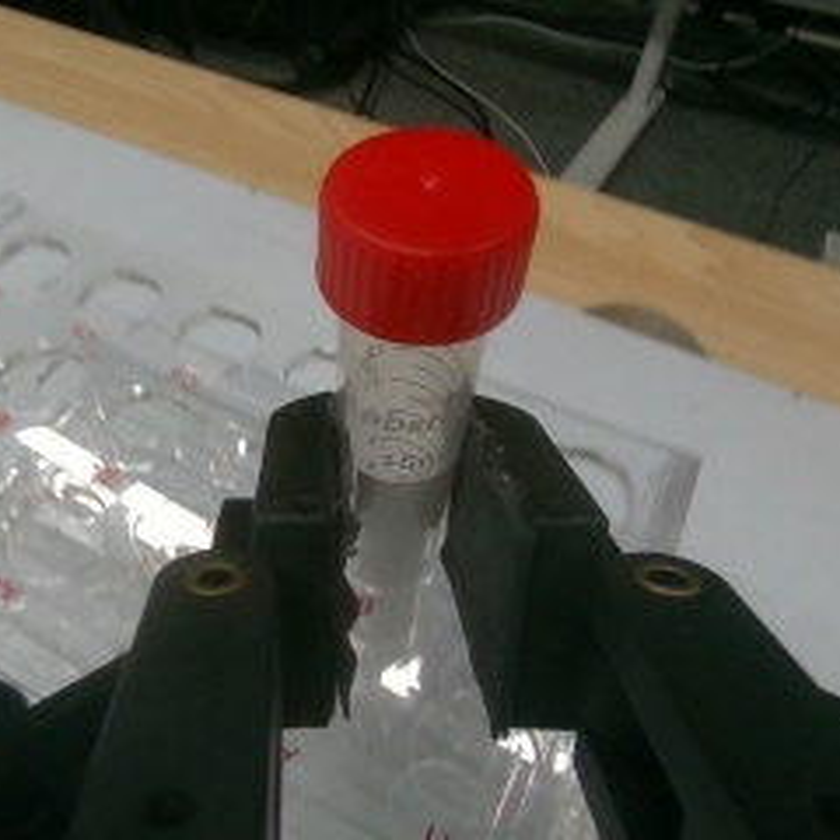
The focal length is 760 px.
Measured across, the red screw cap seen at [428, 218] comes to 1.6 centimeters.
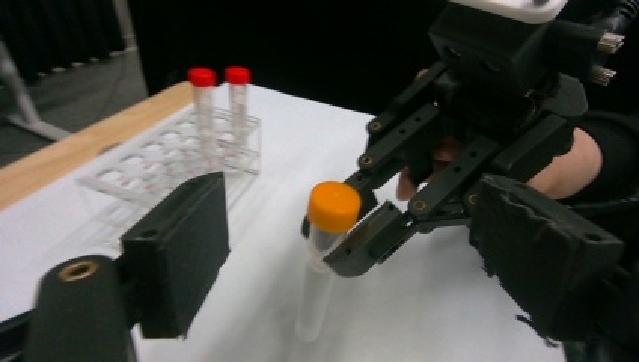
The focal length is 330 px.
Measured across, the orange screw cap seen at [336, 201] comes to 2.0 centimeters.
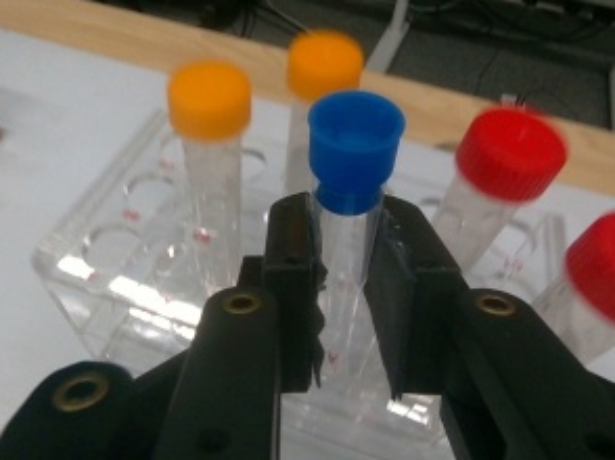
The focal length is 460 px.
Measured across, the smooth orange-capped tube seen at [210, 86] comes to 2.0 centimeters.
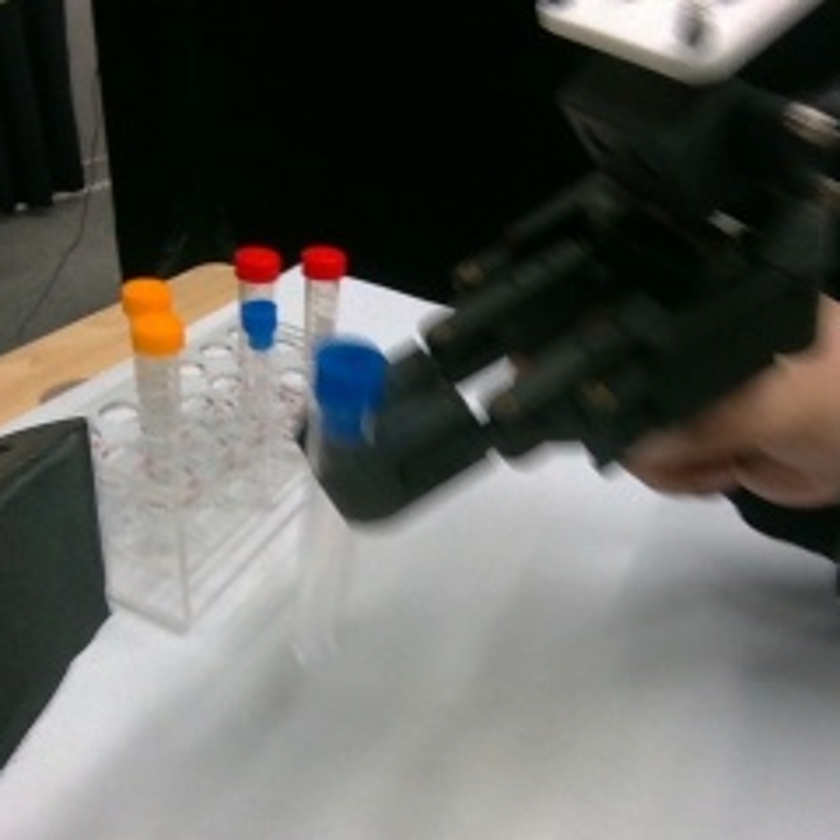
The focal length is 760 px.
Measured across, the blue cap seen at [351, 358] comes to 1.5 centimeters.
